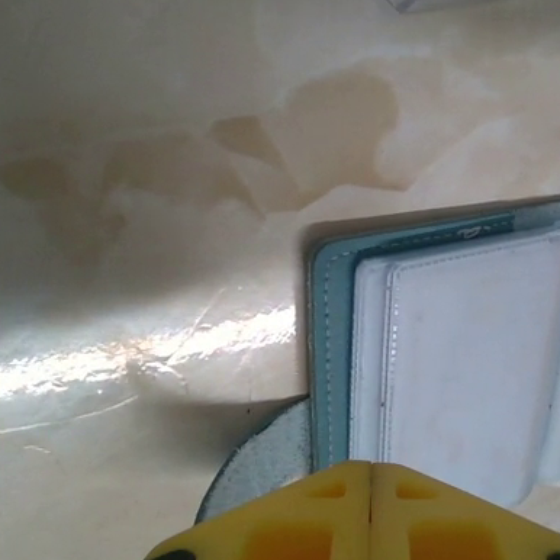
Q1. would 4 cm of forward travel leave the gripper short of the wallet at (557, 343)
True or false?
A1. True

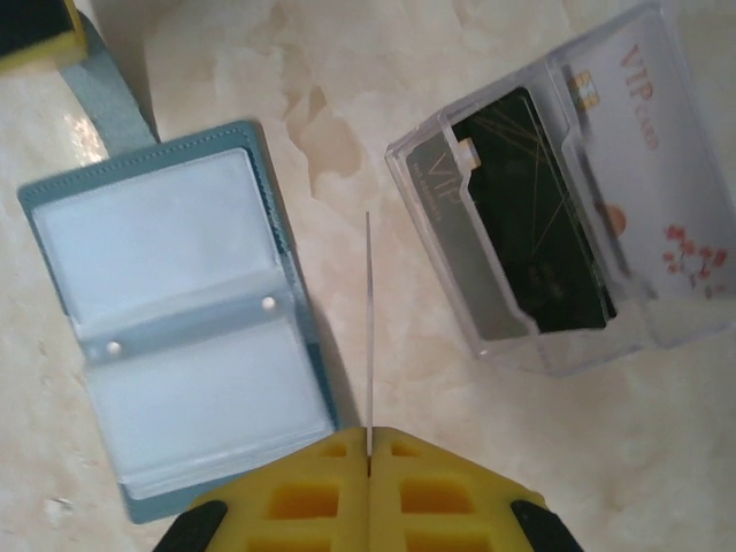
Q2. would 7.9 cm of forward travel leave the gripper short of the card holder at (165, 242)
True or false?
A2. True

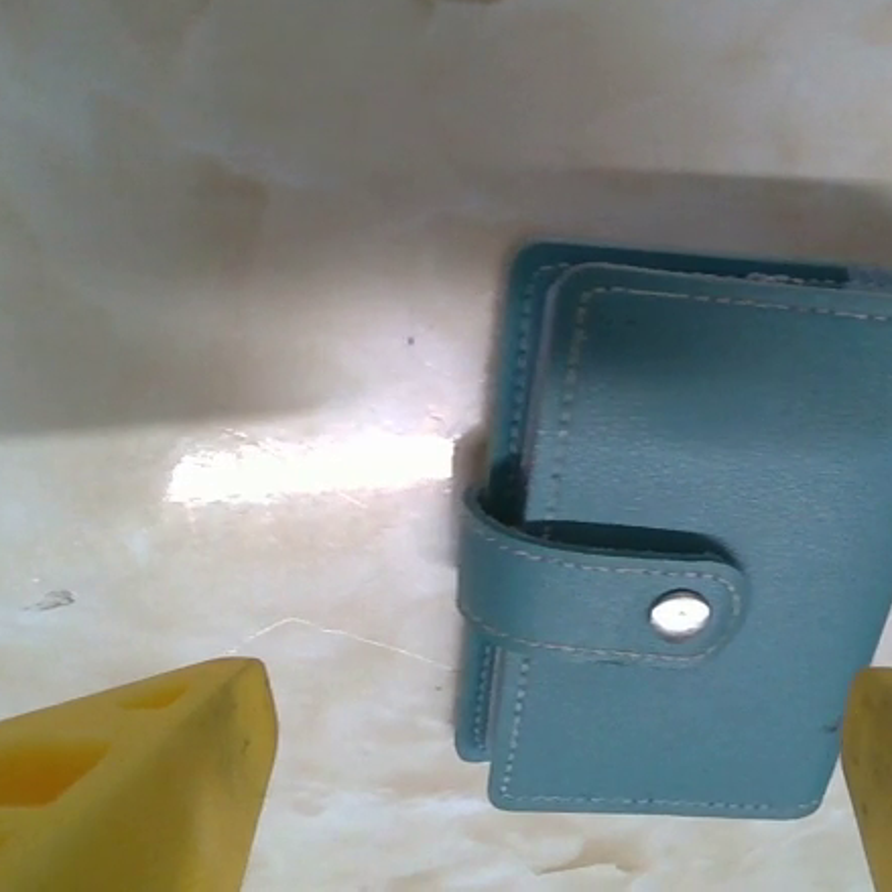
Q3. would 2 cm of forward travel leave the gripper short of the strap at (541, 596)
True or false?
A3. True

